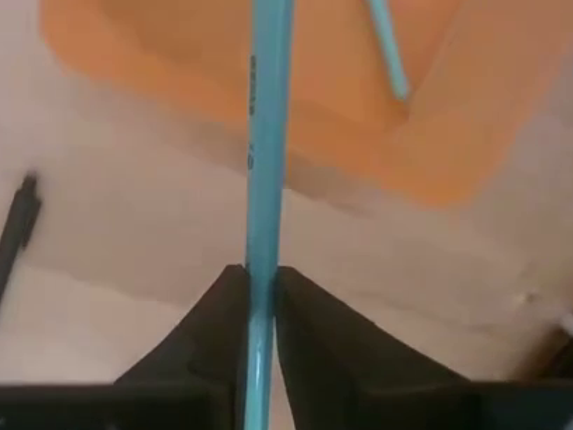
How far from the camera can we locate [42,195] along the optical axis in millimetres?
222

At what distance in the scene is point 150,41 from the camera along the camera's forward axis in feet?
0.676

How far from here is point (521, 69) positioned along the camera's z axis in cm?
26.3

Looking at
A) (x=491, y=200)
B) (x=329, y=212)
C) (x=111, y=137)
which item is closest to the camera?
(x=111, y=137)

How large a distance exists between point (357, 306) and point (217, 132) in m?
0.148

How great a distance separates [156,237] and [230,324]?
18.7 cm

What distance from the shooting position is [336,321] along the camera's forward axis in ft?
0.254

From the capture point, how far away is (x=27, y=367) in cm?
26.0

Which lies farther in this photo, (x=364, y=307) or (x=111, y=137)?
(x=364, y=307)

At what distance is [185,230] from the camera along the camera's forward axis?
0.821 feet

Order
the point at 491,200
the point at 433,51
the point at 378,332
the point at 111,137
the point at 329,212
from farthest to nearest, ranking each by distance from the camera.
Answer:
the point at 491,200 > the point at 329,212 > the point at 433,51 > the point at 111,137 > the point at 378,332

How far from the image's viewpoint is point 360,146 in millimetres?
256

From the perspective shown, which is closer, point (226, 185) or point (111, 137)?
point (111, 137)

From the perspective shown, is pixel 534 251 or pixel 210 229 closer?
pixel 210 229

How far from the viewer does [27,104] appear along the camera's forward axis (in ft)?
0.664

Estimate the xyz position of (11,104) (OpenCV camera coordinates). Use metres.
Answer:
(-0.132, -0.053, 0.201)

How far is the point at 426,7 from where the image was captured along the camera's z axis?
9.18 inches

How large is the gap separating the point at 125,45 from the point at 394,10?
13.1 cm

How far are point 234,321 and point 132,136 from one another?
0.174 meters

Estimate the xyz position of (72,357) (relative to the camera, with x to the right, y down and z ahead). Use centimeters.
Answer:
(-13.3, 8.9, 26.6)

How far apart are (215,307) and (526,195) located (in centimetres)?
27.3

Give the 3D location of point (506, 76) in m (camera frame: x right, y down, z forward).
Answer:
(0.117, -0.075, 0.261)

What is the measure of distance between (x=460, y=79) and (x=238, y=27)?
0.397 ft
